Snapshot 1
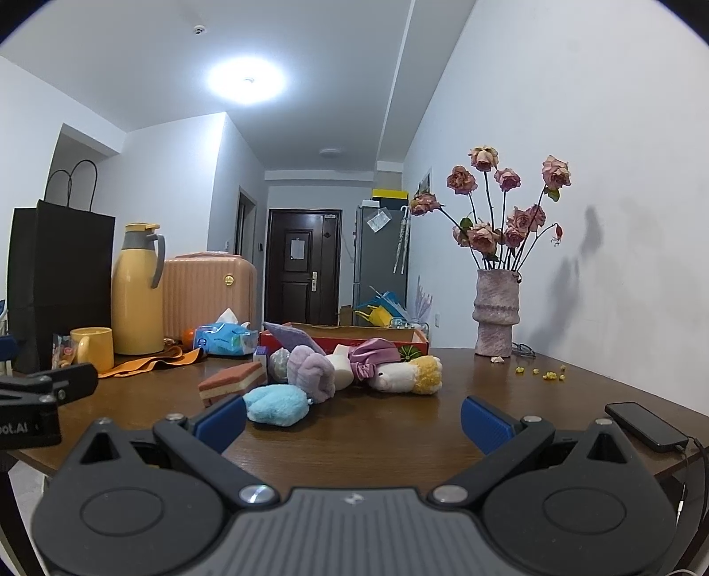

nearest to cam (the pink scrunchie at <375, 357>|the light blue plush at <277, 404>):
the light blue plush
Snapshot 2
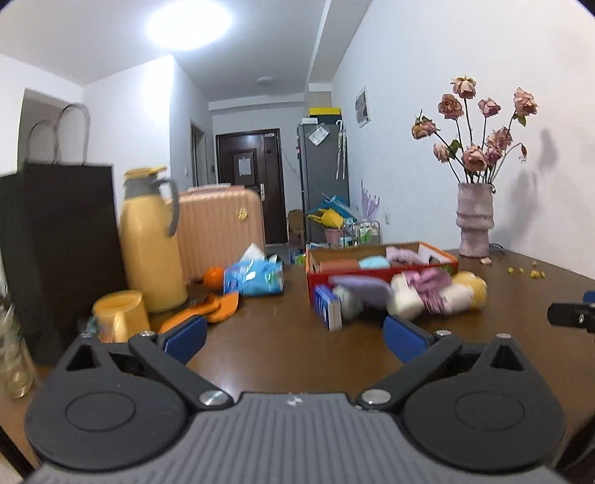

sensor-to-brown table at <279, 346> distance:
404 millimetres
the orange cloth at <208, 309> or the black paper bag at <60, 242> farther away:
the orange cloth
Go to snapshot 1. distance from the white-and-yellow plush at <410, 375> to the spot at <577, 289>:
596 millimetres
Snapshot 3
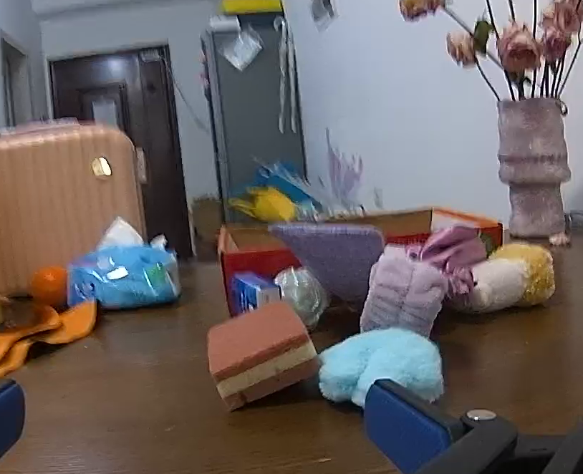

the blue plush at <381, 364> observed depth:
326 millimetres
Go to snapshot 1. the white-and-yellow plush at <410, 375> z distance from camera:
507 millimetres
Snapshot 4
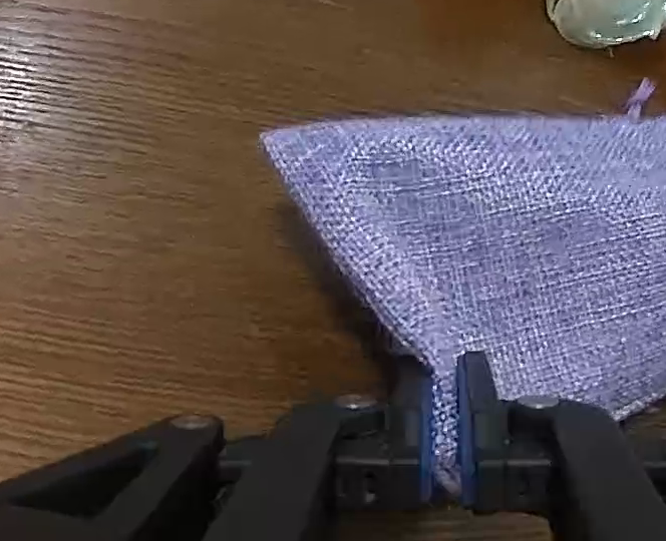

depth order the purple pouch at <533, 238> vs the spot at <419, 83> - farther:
the spot at <419, 83>
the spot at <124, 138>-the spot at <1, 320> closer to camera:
the spot at <1, 320>
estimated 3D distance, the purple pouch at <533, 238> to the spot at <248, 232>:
76 millimetres
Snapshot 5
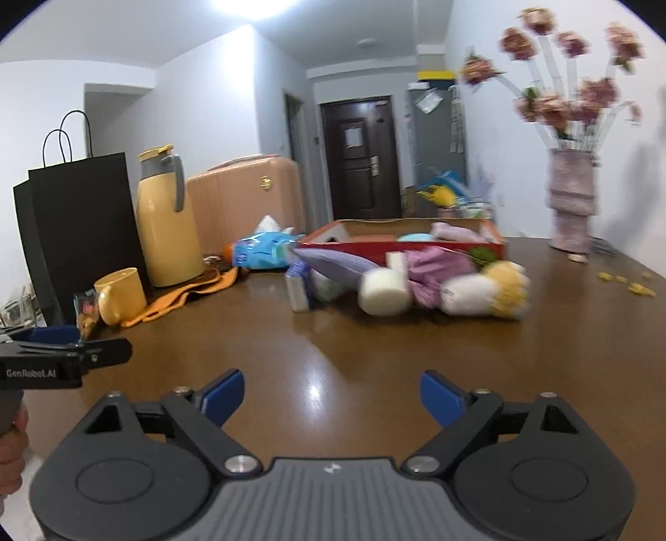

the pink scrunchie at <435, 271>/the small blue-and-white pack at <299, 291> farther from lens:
the small blue-and-white pack
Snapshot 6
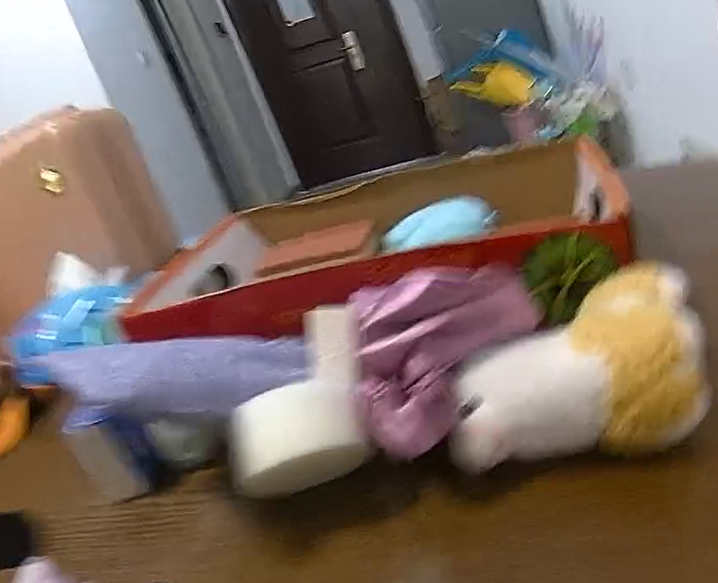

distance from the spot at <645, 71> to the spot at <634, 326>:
1615 millimetres
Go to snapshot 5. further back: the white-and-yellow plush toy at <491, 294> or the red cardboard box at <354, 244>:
the red cardboard box
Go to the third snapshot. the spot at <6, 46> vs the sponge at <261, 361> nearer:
the sponge at <261, 361>
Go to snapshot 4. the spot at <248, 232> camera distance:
195 millimetres
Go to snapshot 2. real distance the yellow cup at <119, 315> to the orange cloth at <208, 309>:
200 millimetres
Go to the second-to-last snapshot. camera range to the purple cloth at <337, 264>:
360 millimetres
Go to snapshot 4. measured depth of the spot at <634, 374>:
161 millimetres
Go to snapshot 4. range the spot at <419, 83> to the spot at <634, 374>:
133 millimetres
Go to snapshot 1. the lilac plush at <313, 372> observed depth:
409 millimetres
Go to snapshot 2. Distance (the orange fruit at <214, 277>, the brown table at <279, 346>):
308 millimetres
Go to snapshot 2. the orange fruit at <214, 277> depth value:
648 millimetres
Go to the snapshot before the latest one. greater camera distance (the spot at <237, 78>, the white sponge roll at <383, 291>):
the spot at <237, 78>
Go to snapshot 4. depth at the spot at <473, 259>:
155 millimetres
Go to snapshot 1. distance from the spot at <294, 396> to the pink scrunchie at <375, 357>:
178 millimetres
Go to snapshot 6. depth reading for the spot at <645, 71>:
1542 millimetres
